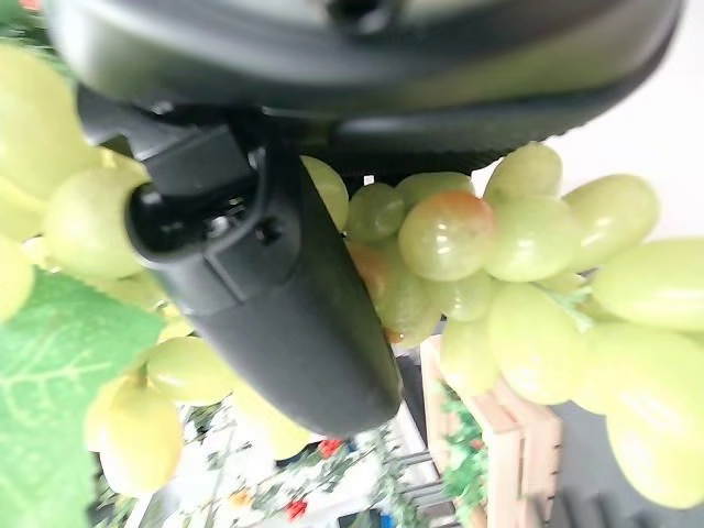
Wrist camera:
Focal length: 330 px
Input: The point at 578,213 — depth?
A) 9 cm
B) 17 cm
Output: A) 9 cm
Input: What's the distance from my viewpoint to the point at 342,204?
A) 16 cm
B) 9 cm
Output: B) 9 cm
Input: Please identify which of the point at 466,28 and the point at 65,111 is nearest the camera.
A) the point at 65,111
B) the point at 466,28
Output: B) the point at 466,28
Input: Give me the range from the camera to the point at 26,411.
A) 7 cm
B) 14 cm
Output: A) 7 cm
